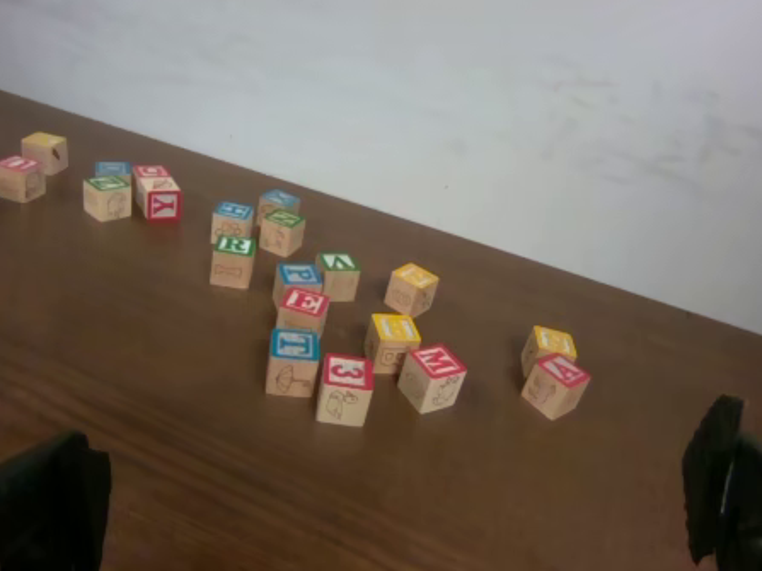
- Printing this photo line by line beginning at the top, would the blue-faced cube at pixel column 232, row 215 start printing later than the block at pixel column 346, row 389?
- No.
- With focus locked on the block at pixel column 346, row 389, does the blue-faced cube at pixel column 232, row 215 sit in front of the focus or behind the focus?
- Behind the focus.
